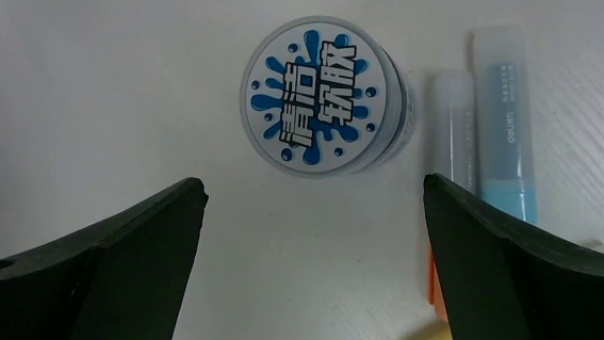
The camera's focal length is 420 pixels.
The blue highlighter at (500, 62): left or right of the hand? right
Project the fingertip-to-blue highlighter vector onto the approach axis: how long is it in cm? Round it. around 7 cm
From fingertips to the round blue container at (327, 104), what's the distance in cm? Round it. around 3 cm
